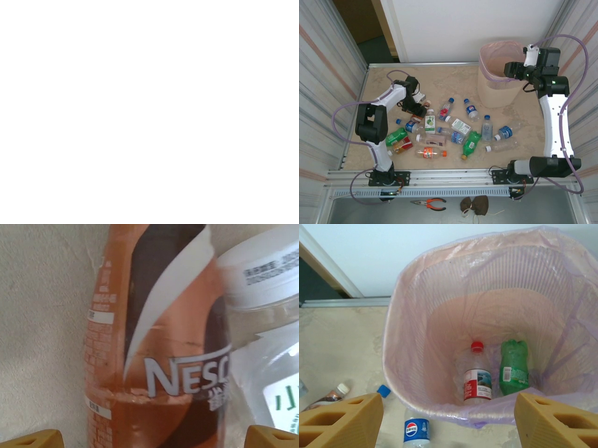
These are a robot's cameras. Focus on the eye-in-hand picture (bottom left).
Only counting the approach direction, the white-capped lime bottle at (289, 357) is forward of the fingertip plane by 14 mm.
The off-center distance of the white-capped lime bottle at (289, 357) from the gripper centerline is 53 mm to the right.
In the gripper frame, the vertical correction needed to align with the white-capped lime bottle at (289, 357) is 28 mm up.
